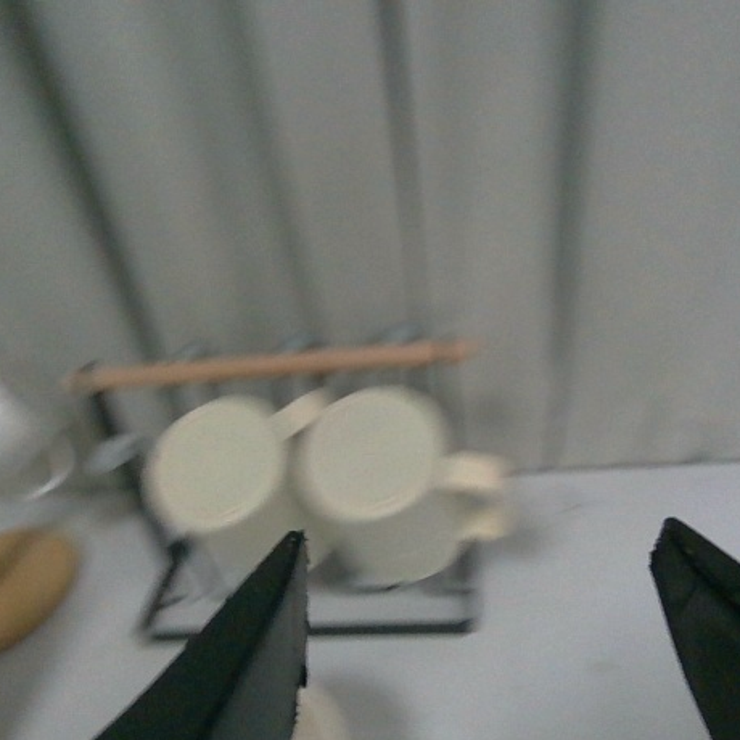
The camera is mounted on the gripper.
remaining stroke from the fingertips to the cup at pixel column 398, row 499: 16.0 centimetres
the cup at pixel column 398, row 499 L-R distance from jaws: left: 1.0 centimetres
